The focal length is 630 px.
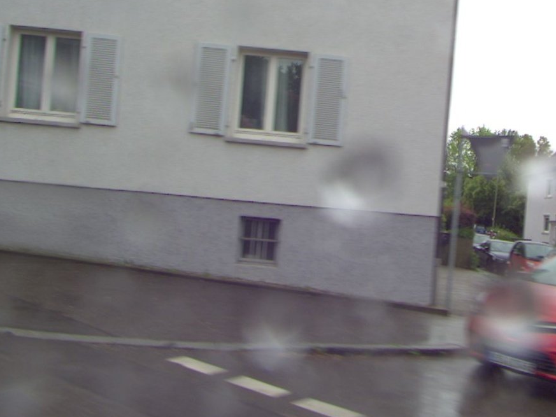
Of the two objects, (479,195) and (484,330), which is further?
(479,195)

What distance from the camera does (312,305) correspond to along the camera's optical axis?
9427mm

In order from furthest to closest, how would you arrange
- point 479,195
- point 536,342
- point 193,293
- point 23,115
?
1. point 479,195
2. point 23,115
3. point 193,293
4. point 536,342

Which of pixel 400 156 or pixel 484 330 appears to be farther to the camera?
pixel 400 156

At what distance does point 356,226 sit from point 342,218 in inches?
10.8

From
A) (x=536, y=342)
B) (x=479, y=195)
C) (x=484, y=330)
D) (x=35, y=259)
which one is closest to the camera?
(x=536, y=342)

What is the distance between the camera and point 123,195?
10.7 m

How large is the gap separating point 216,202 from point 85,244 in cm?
228

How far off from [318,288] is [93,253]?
3688mm

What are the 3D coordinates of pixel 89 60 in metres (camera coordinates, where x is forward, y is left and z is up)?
(10.65, 3.00, 2.31)

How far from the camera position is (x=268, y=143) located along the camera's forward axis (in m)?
10.4

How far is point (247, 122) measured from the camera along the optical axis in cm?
1069

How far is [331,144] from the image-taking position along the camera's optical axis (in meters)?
10.3

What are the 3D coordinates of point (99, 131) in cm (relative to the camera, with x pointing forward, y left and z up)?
(1068, 286, 120)

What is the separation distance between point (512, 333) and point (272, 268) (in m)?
5.06

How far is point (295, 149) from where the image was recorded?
10377 mm

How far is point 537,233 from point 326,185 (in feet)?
145

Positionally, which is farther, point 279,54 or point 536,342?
point 279,54

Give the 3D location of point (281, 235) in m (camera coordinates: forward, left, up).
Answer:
(10.49, -0.08, -0.42)

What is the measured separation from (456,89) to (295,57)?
8.93 feet

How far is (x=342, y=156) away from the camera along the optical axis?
406 inches

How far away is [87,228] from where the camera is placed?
10.7 meters

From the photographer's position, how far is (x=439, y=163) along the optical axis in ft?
33.3
